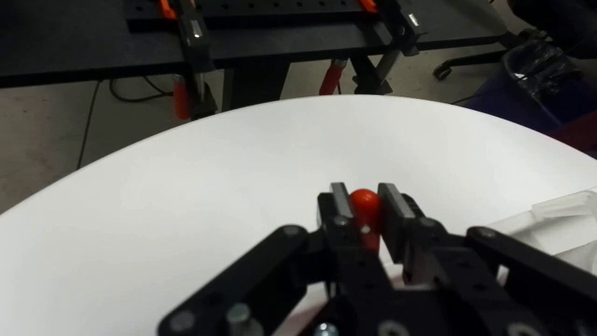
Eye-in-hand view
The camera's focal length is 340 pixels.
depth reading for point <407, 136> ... 33 centimetres
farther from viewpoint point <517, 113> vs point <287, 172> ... Point <517, 113>
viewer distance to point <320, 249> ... 12 centimetres
